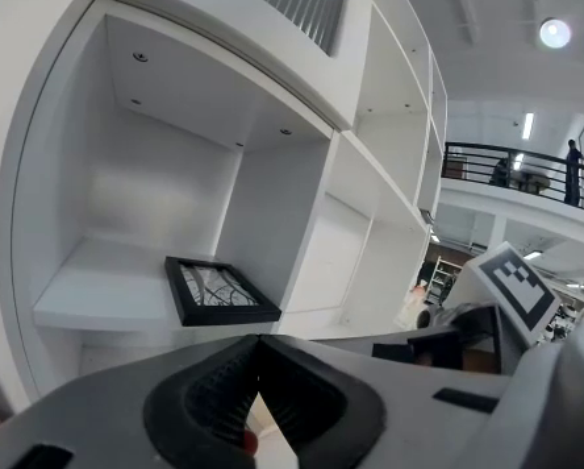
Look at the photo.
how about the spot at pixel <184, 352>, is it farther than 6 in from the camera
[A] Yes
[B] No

[B] No

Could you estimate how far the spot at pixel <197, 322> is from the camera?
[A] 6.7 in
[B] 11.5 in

[A] 6.7 in

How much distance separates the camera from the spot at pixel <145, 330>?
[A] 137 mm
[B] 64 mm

[A] 137 mm

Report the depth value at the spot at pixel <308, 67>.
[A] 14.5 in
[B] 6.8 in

[B] 6.8 in

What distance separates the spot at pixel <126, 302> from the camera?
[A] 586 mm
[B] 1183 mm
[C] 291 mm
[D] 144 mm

[D] 144 mm

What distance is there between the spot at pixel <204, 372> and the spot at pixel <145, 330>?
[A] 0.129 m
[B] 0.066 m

[A] 0.129 m

